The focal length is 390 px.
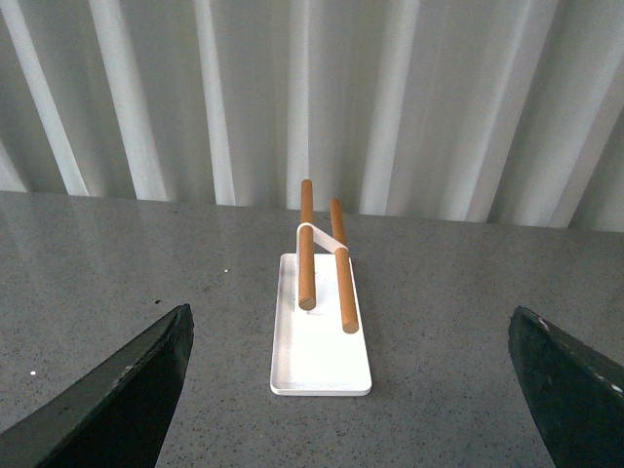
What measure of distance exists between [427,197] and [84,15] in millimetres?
661

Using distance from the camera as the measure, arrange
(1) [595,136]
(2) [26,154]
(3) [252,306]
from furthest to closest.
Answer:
(2) [26,154], (1) [595,136], (3) [252,306]

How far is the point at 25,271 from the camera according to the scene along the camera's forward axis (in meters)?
0.55

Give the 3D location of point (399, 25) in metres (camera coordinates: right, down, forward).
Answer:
(0.126, -0.308, 0.555)

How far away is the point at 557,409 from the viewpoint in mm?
83

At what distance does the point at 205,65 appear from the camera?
0.60m

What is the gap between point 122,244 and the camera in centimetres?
62.5

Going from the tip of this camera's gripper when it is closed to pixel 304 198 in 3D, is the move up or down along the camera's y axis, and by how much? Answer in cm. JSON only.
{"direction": "up", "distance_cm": 7.3}

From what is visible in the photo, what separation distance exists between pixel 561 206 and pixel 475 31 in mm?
353

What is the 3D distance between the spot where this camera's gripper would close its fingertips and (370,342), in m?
0.38

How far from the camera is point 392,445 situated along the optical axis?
35.8 centimetres

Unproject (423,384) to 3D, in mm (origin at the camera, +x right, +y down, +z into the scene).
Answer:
(120, 156, 417)

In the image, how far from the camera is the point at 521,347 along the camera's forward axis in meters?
0.10

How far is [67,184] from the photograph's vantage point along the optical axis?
758mm

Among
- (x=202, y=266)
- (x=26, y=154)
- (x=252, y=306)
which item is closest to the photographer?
(x=252, y=306)

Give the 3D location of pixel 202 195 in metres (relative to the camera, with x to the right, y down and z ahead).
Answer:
(-0.220, -0.089, 0.782)

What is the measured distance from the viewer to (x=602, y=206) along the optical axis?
0.73 m

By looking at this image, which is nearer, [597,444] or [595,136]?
[597,444]

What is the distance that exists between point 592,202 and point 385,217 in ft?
1.29

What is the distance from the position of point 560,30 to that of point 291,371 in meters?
0.63

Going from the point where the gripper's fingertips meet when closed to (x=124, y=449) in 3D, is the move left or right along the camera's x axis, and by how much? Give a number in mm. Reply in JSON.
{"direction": "left", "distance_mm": 43}

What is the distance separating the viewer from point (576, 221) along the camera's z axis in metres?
0.75

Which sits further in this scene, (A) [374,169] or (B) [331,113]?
(A) [374,169]

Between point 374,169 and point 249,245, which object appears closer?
point 249,245

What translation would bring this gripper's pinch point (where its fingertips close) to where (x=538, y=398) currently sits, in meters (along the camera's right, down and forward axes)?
(0.043, 0.015, -0.014)

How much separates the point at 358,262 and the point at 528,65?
15.59 inches

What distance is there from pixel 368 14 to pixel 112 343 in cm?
56.3
